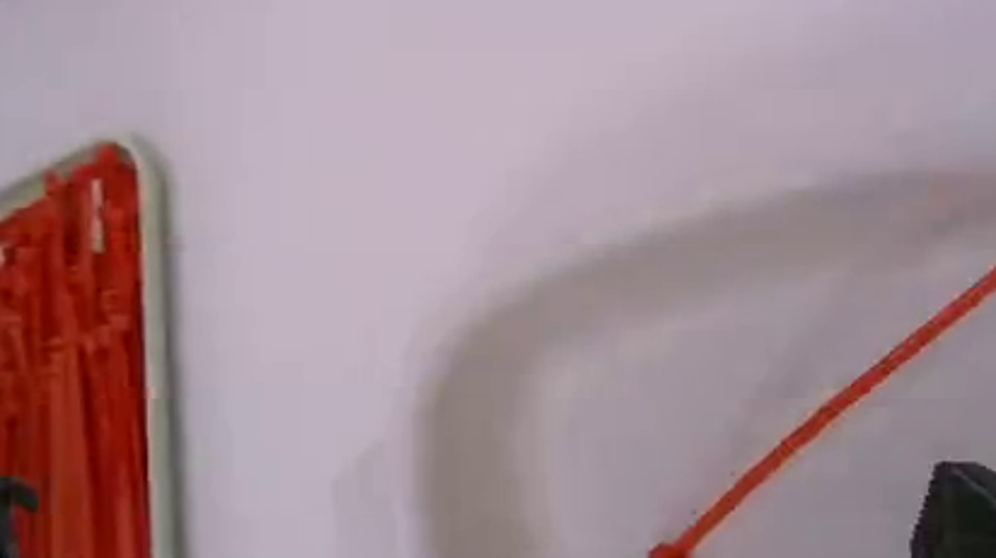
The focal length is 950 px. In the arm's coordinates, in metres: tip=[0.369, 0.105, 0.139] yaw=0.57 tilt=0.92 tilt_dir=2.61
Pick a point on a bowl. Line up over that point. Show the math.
Bowl: pixel (487, 387)
Spot straight below the gripper: (830, 511)
Gap right in the image ≈ -0.087 m
Gap up in the image ≈ 0.034 m
Image right, in the arm's axes = (cos(yaw), sin(yaw)) = (cos(0.57), sin(0.57)) = (0.842, 0.540)
Image up, in the arm's axes = (-sin(yaw), cos(yaw)) = (-0.540, 0.842)
Move = gap right * image right + gap up * image up = -0.087 * (0.842, 0.540) + 0.034 * (-0.540, 0.842) = (-0.092, -0.018) m
New position = tip + move = (0.369, 0.105) + (-0.092, -0.018) = (0.277, 0.087) m
Distance to move = sqrt((-0.092)^2 + (-0.018)^2) = 0.094 m
Already lined up (within 0.02 m)? 0.094 >= 0.02, so no
